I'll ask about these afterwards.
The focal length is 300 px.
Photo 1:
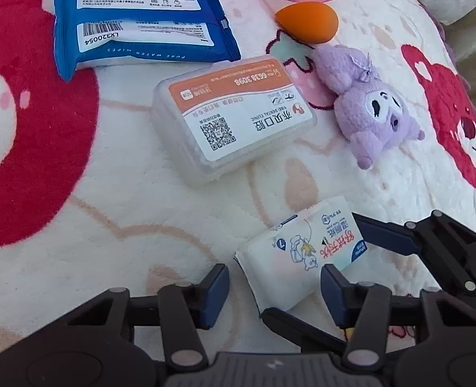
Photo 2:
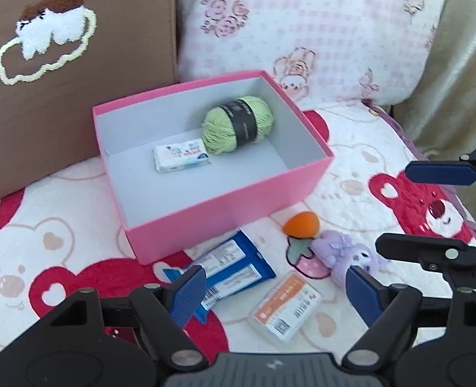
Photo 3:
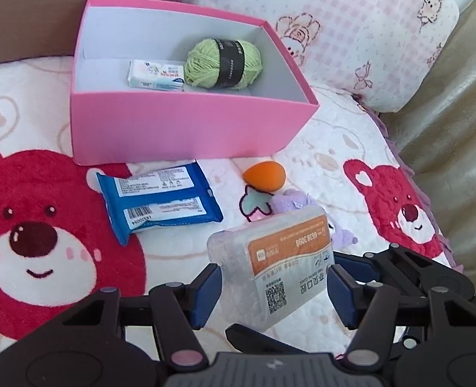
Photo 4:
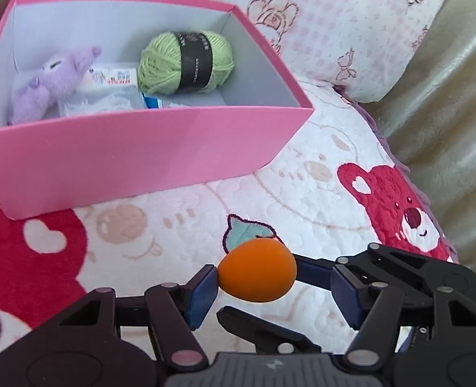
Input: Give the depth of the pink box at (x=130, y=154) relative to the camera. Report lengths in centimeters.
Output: about 21.1 centimetres
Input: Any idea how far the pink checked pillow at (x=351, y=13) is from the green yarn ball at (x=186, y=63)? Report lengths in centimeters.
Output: about 33.1 centimetres
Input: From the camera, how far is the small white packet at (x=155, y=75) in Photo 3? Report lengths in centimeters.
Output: about 39.2 centimetres
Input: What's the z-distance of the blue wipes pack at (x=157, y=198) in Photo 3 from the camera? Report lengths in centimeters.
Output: about 30.8 centimetres
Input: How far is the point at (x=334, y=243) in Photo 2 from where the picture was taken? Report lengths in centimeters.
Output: about 40.0 centimetres
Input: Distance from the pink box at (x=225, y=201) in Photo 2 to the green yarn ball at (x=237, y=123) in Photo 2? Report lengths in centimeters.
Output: about 16.1 centimetres
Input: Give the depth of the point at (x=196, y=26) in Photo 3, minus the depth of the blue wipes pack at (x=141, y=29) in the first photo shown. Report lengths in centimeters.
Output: 24.7 centimetres
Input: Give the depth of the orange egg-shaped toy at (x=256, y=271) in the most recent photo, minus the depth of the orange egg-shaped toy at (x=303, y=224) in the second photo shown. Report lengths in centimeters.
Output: -25.4 centimetres
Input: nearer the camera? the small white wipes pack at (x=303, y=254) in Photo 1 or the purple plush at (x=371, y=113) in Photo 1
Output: the small white wipes pack
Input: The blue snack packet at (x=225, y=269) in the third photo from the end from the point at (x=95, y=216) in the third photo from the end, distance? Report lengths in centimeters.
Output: about 20.4 centimetres
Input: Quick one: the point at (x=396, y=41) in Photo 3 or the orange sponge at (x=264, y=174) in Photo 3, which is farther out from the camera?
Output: the point at (x=396, y=41) in Photo 3
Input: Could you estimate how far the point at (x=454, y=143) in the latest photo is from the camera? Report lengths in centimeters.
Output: about 64.0 centimetres
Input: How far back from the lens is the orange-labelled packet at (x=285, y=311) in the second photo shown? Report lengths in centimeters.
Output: about 34.4 centimetres
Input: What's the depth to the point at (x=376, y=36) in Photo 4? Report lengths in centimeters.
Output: about 48.9 centimetres
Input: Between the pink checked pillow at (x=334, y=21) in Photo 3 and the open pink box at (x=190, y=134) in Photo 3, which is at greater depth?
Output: the pink checked pillow
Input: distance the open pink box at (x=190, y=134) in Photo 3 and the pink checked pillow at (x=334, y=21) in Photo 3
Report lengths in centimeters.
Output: about 37.6 centimetres
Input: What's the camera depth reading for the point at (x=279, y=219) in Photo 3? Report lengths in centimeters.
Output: about 16.8 centimetres
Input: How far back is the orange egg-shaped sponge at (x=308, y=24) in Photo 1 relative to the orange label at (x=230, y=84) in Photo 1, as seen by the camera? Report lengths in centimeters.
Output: about 5.6 centimetres
